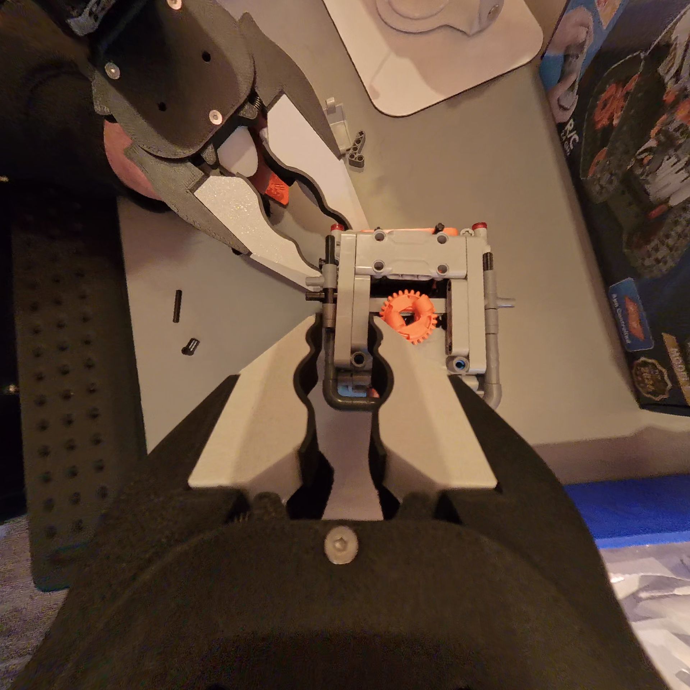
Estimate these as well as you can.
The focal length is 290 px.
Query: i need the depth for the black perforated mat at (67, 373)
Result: around 254 millimetres
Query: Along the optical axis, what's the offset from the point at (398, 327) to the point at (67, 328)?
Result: around 116 millimetres
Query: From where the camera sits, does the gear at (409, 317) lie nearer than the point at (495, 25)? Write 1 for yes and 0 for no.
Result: 1
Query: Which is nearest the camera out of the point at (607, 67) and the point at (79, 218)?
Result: the point at (607, 67)
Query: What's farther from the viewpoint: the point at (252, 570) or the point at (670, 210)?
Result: the point at (670, 210)
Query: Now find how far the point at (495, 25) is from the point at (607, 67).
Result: around 142 millimetres
